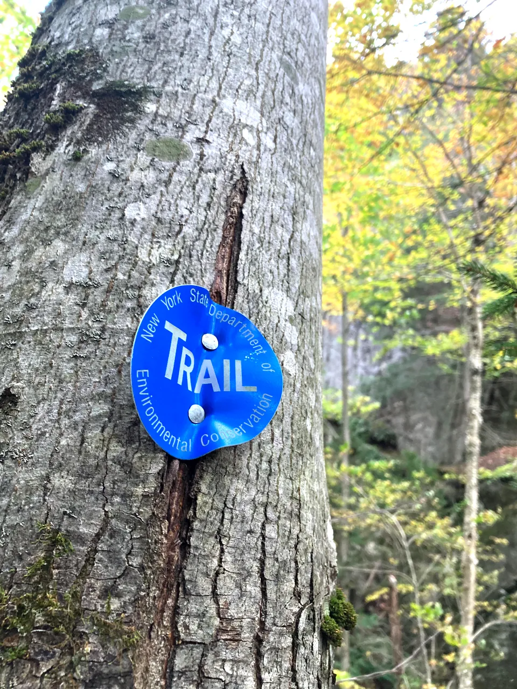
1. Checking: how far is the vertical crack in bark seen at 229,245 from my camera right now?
25.7 cm
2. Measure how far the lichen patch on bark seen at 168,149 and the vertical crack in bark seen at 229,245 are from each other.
5.8 cm
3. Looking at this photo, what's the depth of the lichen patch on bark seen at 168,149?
26.1 cm
